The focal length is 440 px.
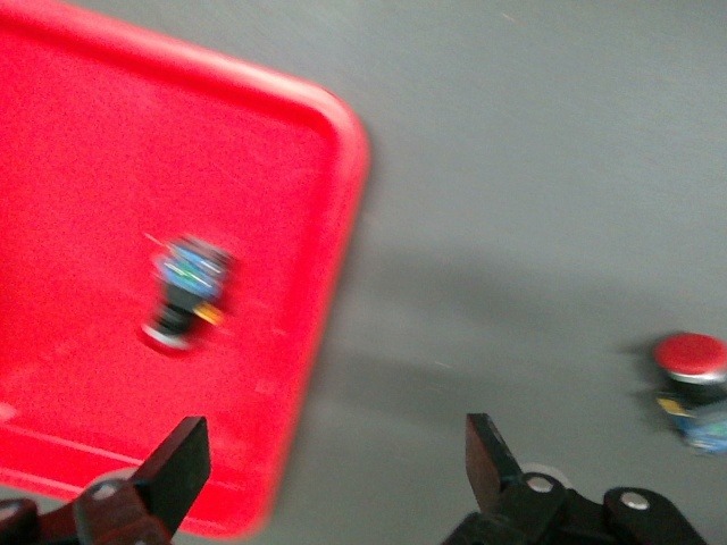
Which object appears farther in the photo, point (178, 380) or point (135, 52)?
point (178, 380)

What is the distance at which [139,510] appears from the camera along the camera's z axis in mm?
95

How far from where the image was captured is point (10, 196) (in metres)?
0.287

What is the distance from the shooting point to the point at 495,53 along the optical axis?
255mm

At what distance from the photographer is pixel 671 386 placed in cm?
29.8

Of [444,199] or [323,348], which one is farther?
[323,348]

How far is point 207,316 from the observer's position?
11.65 inches

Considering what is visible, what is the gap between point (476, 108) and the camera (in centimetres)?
26.4

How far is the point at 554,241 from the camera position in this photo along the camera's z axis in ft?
0.935

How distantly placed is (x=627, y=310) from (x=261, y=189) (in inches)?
10.12

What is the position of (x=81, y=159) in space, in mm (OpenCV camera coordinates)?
(-183, -75, 279)

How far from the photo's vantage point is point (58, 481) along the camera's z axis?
1.048ft

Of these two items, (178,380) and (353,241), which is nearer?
(353,241)

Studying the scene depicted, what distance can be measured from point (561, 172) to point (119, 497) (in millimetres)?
274

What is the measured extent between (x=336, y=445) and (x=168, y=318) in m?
0.154

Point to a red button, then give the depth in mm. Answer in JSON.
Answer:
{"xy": [187, 290], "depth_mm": 283}

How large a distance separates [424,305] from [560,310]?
0.304ft

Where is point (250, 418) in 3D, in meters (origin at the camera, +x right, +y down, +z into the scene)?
(-0.087, 0.105, 0.327)
